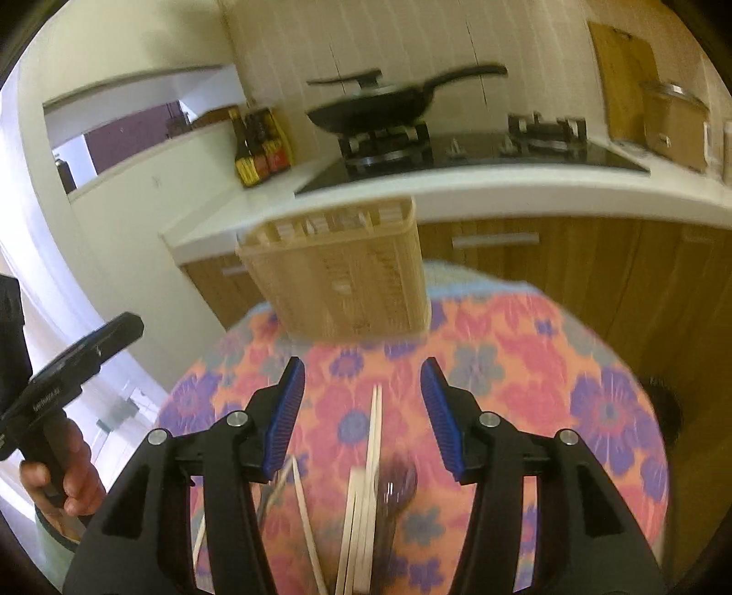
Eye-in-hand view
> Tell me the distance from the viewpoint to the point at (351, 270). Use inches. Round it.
10 in
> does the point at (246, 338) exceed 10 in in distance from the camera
Yes
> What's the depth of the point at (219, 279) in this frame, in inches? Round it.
24 in
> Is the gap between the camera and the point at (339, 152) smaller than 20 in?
No
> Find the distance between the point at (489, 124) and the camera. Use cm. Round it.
73 cm
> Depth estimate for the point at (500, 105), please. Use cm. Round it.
67 cm
